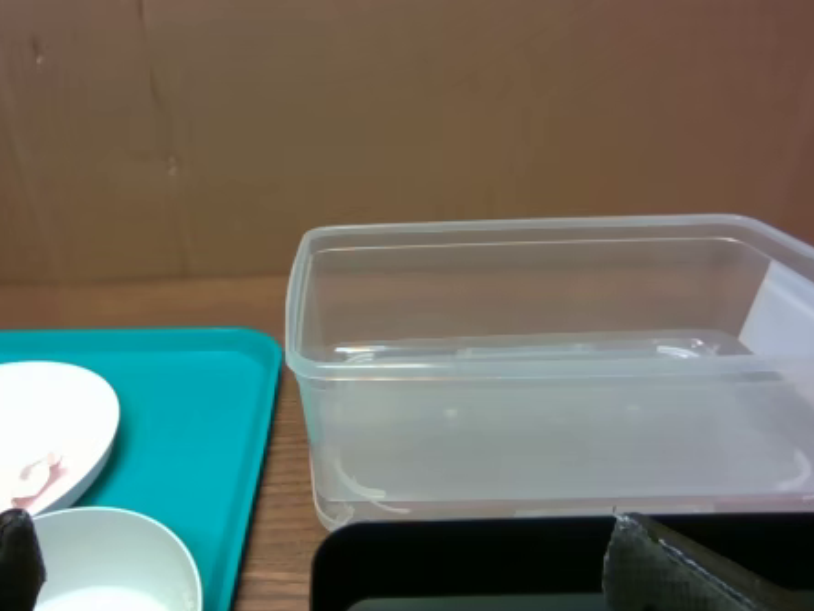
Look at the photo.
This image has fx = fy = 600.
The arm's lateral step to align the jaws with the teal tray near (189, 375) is 10.3 cm to the left.
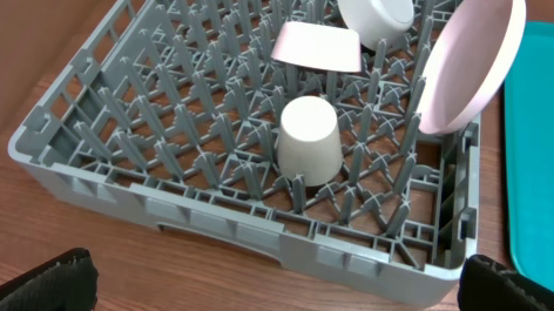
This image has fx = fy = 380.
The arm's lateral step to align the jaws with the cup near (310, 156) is 3.2 cm to the right.
